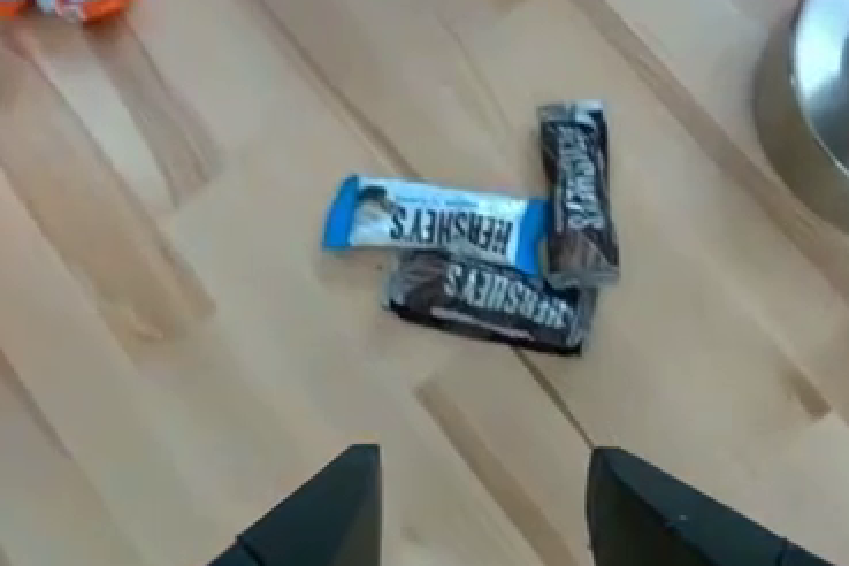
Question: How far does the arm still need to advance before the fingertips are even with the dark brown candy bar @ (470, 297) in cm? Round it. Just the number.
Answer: 20

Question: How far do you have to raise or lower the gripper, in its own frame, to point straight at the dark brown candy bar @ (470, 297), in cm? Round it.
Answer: 3 down

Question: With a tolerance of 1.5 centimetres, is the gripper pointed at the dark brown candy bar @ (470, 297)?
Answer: no

